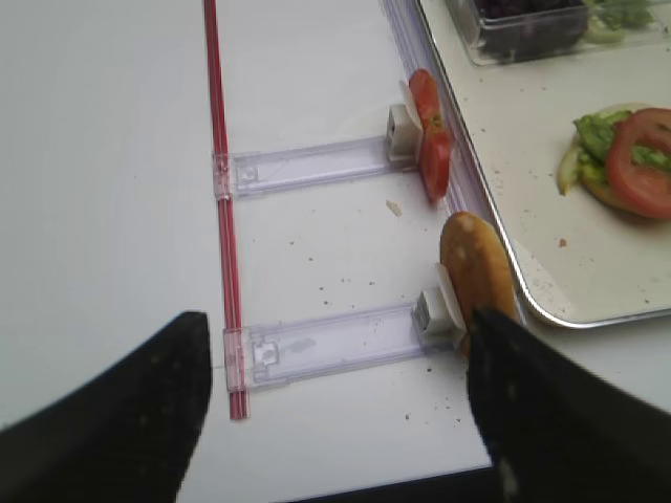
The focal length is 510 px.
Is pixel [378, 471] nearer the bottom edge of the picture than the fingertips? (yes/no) yes
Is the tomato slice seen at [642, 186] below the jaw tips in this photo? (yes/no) no
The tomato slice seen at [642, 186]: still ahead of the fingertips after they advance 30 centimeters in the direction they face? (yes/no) no
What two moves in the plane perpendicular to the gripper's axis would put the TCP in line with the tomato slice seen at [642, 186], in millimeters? 205 millimeters to the right / 30 millimeters down
